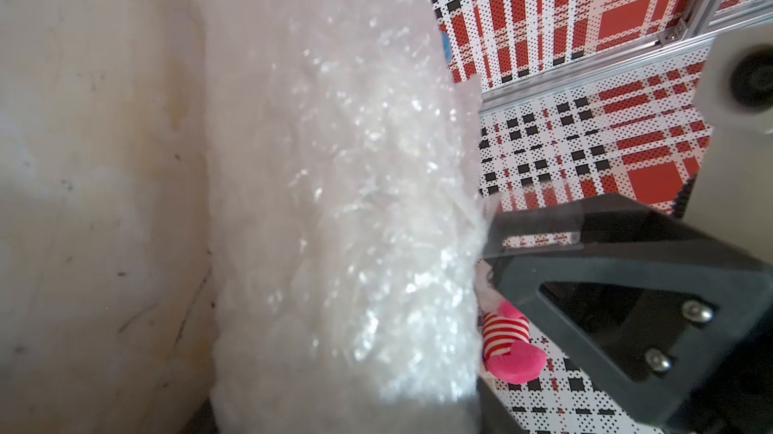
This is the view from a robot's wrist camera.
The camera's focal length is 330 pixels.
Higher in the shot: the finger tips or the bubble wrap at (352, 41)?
The bubble wrap at (352, 41).
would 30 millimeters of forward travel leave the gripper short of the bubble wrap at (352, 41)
Nope.
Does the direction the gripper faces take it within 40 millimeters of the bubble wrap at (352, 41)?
Nope.
